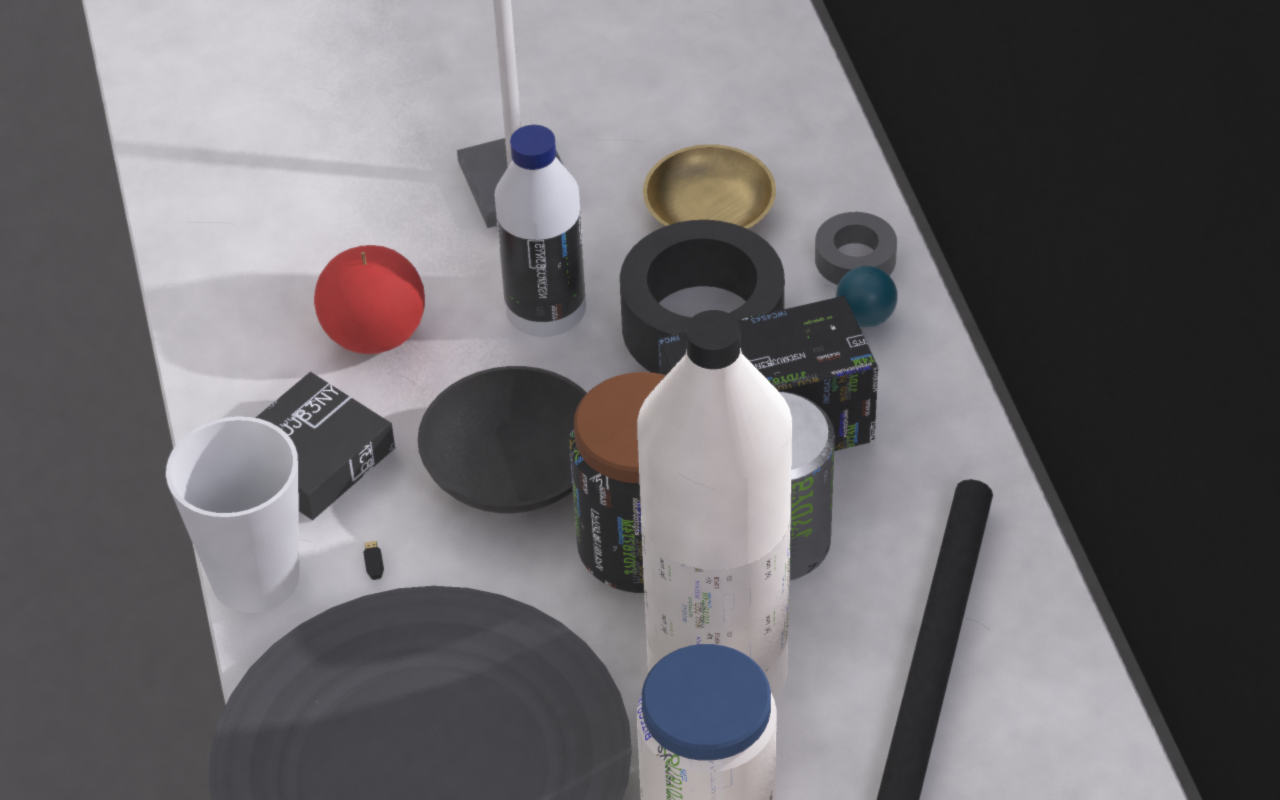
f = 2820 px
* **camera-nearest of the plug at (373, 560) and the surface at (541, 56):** The plug at (373, 560).
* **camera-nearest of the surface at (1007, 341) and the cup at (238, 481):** The cup at (238, 481).
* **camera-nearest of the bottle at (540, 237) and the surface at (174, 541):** The bottle at (540, 237).
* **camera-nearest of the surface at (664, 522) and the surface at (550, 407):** The surface at (664, 522).
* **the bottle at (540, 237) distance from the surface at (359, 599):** 1 foot.
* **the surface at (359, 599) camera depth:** 6 feet.
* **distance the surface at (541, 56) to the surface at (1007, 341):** 3 feet.
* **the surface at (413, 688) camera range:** 6 feet.
